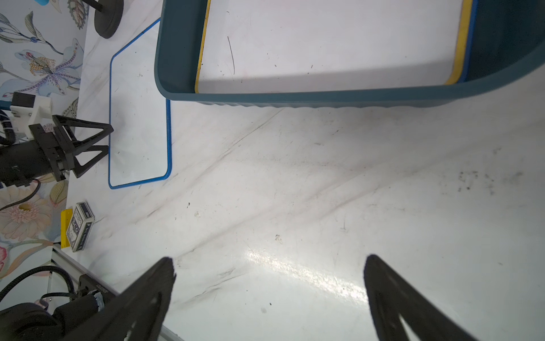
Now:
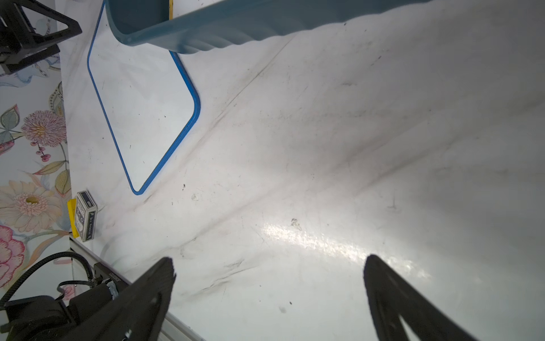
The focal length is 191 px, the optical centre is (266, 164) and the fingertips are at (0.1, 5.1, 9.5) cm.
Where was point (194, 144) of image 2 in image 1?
[203, 171]
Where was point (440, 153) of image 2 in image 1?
[370, 194]
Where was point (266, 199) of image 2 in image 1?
[257, 218]
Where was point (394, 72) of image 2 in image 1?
[346, 141]
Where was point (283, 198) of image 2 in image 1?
[270, 219]
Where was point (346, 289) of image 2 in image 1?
[312, 289]
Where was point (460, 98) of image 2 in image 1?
[381, 162]
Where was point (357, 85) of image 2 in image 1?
[324, 146]
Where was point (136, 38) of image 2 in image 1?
[179, 97]
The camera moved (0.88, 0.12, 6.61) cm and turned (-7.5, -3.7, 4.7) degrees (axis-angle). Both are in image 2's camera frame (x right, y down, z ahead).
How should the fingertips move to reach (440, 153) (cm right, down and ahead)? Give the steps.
Same point in image 1: (370, 194)
Lens distortion: small
Corrected for the turn = (370, 194) rotated by (7.5, 3.7, -4.7) degrees = (387, 160)
Disparity in x = 387 - 440 = -53 px
Pixels from centre = 387 - 266 = 121 px
Depth = (focal length * move right - pixels from centre * move ahead) / disparity = (191 * 0.88 - 121 * 6.61) / (-53) = (168.08 - 799.81) / (-53) = -631.73 / (-53) = 11.9 cm
Right of the camera = (x - centre x) * depth / focal length = (440 - 266) * 11.9 / 191 = 10.8 cm
Down from the camera = (y - centre y) * depth / focal length = (153 - 164) * 11.9 / 191 = -0.7 cm
From the fingertips = (right, down, depth) - fingertips = (10.8, -0.7, 11.9) - (0.1, 5.1, 9.5) = (10.7, -5.8, 2.4) cm
Between the fingers? no
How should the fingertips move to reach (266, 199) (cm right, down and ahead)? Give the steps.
Same point in image 1: (257, 218)
Lens distortion: small
Corrected for the turn = (257, 218) rotated by (7.5, 3.7, -4.7) degrees = (273, 192)
Disparity in x = 273 - 266 = 7 px, too small to triangulate
Estimated depth ≈ 18.9 cm
Right of the camera ≈ 0.0 cm
Down from the camera ≈ 3.2 cm
From the fingertips = (right, down, depth) - fingertips = (0.0, 3.2, 18.9) - (0.1, 5.1, 9.5) = (-0.1, -1.9, 9.4) cm
Between the fingers? no
